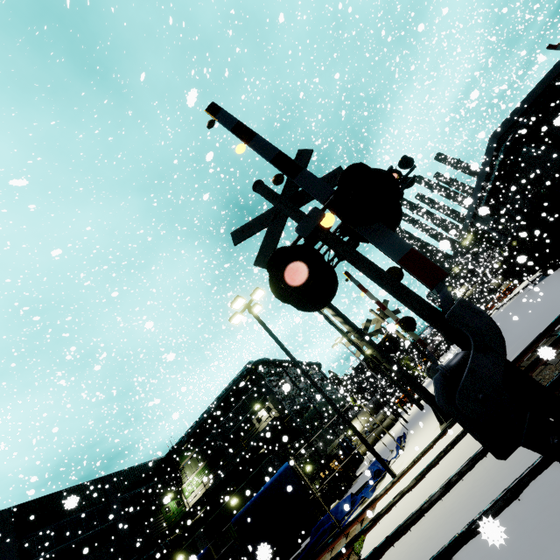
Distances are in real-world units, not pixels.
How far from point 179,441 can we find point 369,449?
3117 centimetres

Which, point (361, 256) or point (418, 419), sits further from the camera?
point (418, 419)

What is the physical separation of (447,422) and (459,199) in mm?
8437

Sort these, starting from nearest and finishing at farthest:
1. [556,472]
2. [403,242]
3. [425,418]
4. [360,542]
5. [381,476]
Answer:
[403,242]
[556,472]
[360,542]
[381,476]
[425,418]

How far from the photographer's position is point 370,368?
41.5ft

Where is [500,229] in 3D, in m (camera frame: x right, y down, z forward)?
(29.81, -6.79, 37.78)

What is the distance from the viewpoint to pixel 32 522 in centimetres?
2177

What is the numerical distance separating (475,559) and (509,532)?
0.54 metres

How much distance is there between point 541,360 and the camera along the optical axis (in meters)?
7.25

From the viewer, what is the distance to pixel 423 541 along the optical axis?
15.6ft

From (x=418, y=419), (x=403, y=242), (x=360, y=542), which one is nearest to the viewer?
(x=403, y=242)

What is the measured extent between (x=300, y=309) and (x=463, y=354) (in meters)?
1.88

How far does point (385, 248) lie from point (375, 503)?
10.2 m

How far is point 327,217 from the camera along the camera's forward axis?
3660mm

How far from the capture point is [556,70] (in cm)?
2450

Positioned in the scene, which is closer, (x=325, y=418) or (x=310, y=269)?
(x=310, y=269)

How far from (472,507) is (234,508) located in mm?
22881

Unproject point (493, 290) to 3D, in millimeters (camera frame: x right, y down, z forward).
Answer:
(46536, 2189, 60906)

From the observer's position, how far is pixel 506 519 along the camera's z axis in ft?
11.4

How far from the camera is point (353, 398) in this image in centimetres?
6644

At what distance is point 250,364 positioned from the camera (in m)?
31.6

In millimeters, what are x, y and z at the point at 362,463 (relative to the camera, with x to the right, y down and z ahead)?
(7987, 17707, 27047)

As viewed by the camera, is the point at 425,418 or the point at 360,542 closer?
the point at 360,542
